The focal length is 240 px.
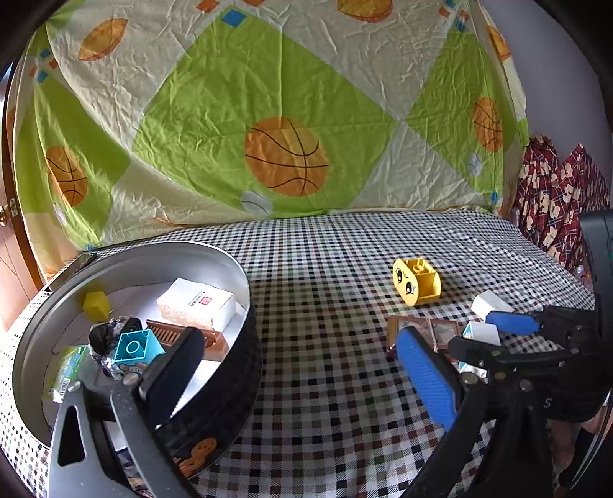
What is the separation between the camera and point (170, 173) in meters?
0.386

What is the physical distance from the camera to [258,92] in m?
0.329

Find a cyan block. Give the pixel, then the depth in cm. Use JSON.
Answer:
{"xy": [134, 347], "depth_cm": 14.1}

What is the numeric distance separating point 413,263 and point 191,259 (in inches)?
10.19

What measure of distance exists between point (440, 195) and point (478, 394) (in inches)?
21.94

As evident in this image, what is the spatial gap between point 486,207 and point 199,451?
0.758 meters

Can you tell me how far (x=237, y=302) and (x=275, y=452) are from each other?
0.487 ft

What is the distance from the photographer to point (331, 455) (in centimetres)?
11.4

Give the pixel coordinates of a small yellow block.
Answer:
(96, 305)

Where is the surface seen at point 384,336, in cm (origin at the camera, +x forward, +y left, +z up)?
(20.5, -8.0, -7.1)

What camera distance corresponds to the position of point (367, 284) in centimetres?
28.0

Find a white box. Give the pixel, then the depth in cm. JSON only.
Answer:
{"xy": [197, 307], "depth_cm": 20.3}

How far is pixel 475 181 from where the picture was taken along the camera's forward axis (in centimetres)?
46.8

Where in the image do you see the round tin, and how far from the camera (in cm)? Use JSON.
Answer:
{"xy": [245, 345], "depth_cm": 13.6}

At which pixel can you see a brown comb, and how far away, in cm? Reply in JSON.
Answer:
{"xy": [169, 335], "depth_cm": 18.6}

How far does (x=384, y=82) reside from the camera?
1.123 ft

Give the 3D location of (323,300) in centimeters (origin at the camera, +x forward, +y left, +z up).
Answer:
(25.9, -2.6, -4.3)

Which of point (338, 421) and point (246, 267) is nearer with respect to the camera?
point (338, 421)

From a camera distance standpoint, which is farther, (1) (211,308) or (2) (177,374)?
(1) (211,308)

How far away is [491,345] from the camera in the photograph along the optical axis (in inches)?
4.40

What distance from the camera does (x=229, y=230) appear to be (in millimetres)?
440

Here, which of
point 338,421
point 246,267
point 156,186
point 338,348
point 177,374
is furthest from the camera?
point 156,186
